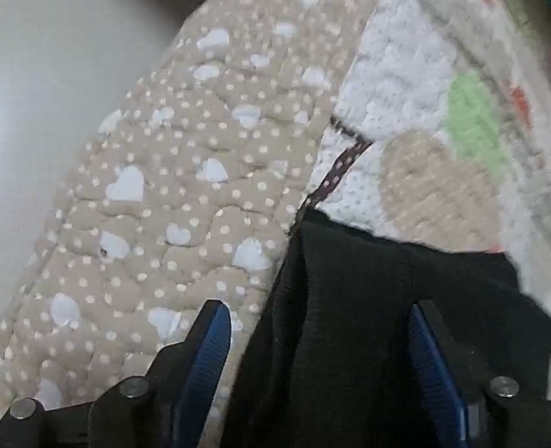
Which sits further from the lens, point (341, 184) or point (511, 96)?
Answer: Point (511, 96).
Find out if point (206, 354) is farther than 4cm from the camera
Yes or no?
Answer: yes
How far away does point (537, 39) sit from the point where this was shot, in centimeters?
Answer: 40.5cm from the camera.
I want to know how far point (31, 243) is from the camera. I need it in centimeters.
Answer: 38.6cm or so.
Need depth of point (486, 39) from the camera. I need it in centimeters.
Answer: The depth is 28.2cm.
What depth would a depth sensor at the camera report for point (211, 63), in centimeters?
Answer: 18.2cm from the camera.
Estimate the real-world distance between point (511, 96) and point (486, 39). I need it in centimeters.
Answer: Just about 5.5cm.
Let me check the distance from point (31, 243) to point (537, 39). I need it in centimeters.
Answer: approx 67.5cm
